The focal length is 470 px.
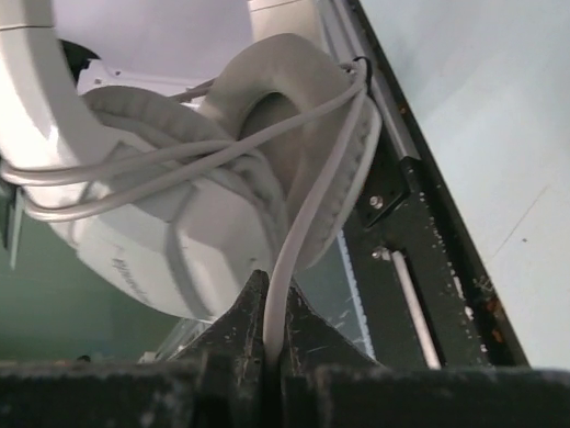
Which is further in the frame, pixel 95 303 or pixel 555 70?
pixel 95 303

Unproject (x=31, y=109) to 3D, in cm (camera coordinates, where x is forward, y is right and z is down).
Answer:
(13.3, -7.3, -3.0)

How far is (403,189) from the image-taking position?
472 mm

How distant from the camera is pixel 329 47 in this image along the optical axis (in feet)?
2.231

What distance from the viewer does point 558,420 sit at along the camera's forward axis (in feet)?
0.103

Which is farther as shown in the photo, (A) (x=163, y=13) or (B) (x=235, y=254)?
(A) (x=163, y=13)

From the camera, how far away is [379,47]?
0.589 m

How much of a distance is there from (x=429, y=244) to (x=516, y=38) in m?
0.189

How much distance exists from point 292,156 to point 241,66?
62 millimetres

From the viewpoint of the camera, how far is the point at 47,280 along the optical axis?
1558mm

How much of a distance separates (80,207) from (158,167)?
0.028 metres

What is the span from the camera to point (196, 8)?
28.19 inches

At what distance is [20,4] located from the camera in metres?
0.123

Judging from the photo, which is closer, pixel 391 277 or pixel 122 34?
pixel 391 277

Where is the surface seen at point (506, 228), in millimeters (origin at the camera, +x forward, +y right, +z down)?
(372, 174, 12)

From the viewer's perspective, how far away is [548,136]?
35.7cm

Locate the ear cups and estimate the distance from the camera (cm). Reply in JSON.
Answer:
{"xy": [168, 206], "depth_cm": 15.5}

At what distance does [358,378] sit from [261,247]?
14.7 cm
